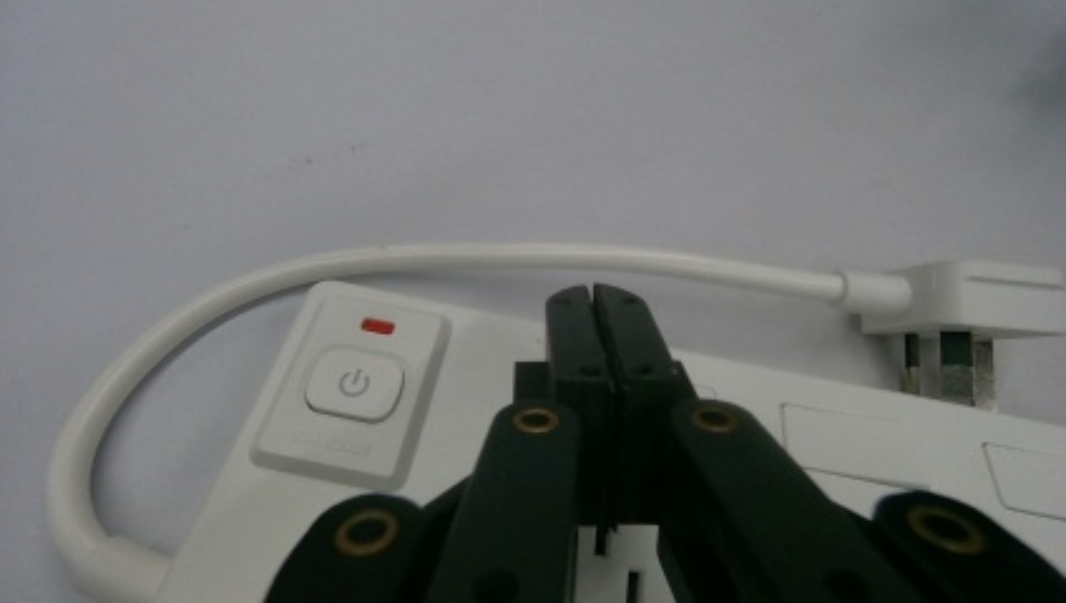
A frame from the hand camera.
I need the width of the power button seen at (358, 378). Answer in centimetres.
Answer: 1.8 centimetres.
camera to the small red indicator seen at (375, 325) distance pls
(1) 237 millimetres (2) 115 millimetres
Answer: 2
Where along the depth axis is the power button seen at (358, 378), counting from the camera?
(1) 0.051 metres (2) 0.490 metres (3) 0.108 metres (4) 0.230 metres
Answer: 3
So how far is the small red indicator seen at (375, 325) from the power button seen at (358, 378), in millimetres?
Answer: 12 millimetres.
